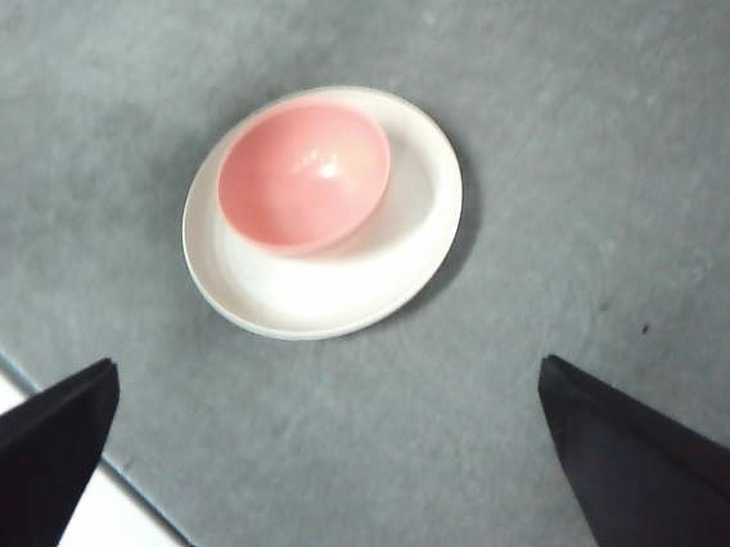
Prompt: Are the jaws located right of the bowl at (x=306, y=168) in this frame? True or false?
Response: true

Prompt: To get to the bowl at (x=306, y=168), what vertical direction in the photo does the white plate at (x=328, y=293) need to move in?
Response: up

